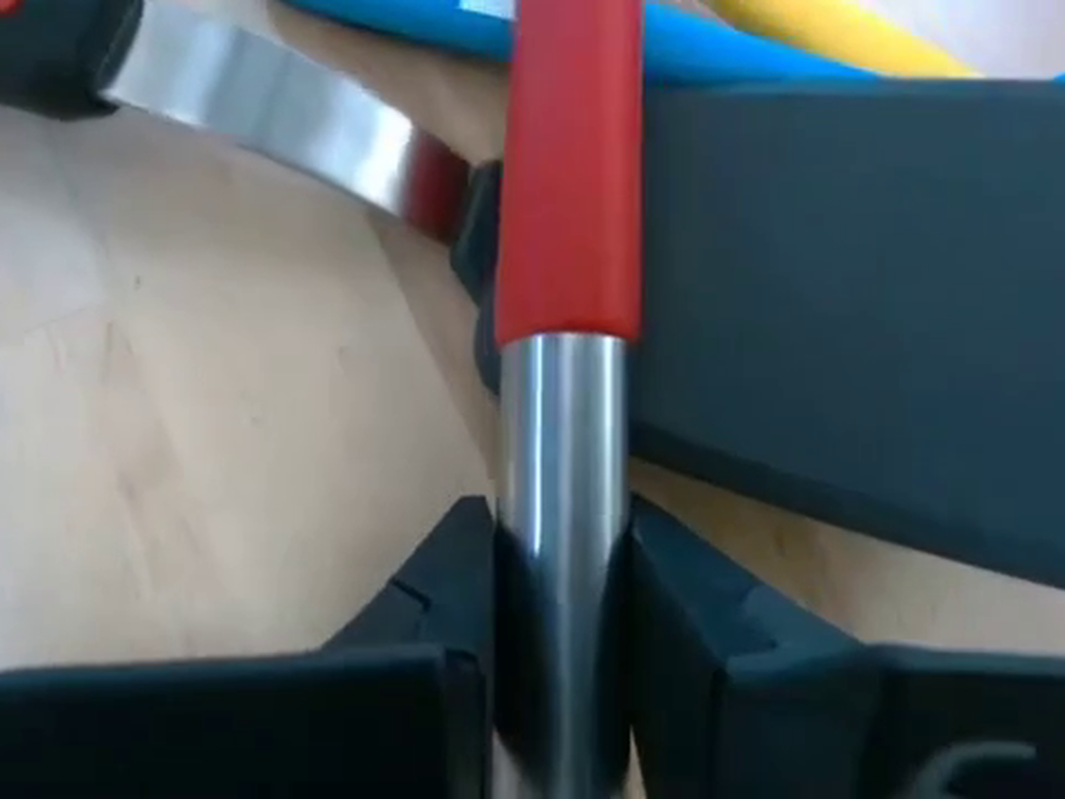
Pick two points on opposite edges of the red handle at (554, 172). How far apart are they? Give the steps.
Real size ≈ 1.8 cm
Edge pixels: (504, 172), (642, 172)
Size in the image = 642 − 504 = 138 px
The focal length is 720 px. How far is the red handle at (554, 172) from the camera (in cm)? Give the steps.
Distance = focal length × real size / size in the image = 720 × 1.8 / 138 = 9.4 cm
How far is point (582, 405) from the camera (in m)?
0.084
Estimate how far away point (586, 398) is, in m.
0.084
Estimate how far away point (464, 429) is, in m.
0.114
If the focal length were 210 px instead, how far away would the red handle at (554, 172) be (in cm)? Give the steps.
Distance = focal length × real size / size in the image = 210 × 1.8 / 138 = 2.7 cm
